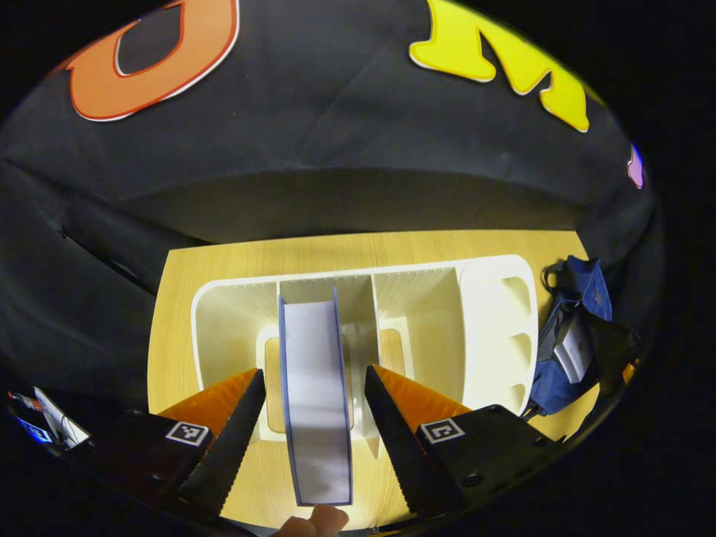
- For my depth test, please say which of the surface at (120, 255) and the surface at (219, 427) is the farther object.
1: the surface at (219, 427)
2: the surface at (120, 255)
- 2
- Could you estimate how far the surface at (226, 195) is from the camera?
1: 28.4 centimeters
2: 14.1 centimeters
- 1
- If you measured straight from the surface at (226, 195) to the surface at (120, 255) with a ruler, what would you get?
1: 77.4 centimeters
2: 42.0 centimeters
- 2
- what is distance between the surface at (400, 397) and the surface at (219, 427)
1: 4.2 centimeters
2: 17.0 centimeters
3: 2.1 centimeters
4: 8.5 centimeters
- 4
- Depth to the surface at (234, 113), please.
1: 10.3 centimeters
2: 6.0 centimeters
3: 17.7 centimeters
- 3
